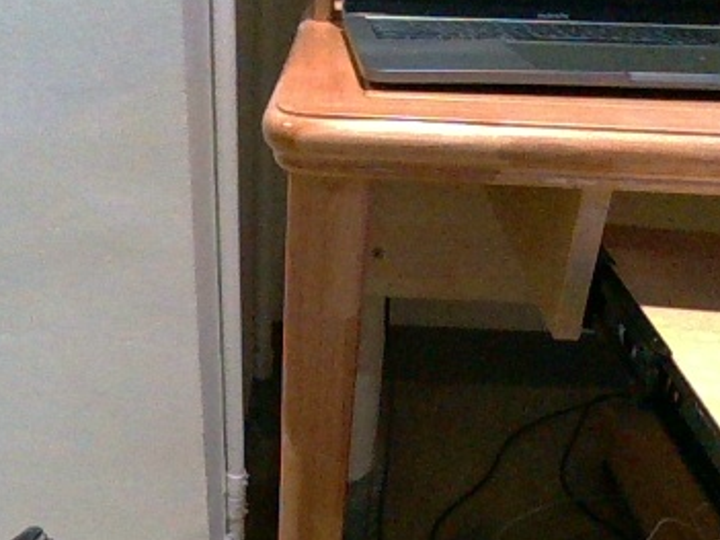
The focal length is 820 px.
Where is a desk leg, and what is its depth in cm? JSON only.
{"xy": [329, 208], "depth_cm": 36.3}
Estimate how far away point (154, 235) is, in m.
0.704
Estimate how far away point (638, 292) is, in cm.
38.2
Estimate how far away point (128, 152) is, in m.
0.667
